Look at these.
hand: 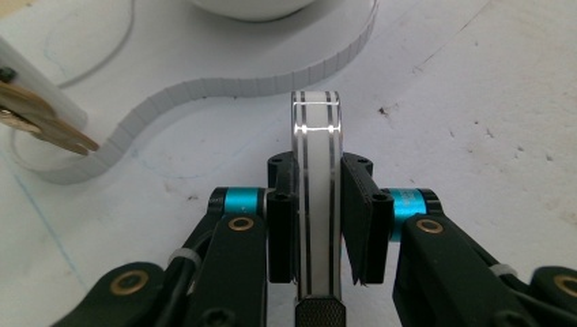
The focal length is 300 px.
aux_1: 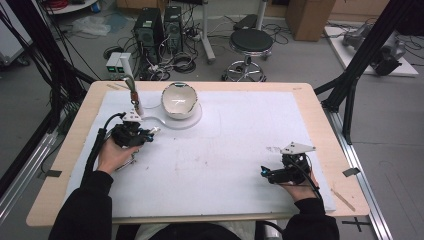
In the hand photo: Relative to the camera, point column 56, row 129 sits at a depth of 12.6 centimeters.
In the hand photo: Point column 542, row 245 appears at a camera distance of 13.6 centimeters.
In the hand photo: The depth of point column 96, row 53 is 18.2 centimeters.
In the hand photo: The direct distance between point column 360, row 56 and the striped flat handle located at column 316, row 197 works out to 13.2 centimeters.
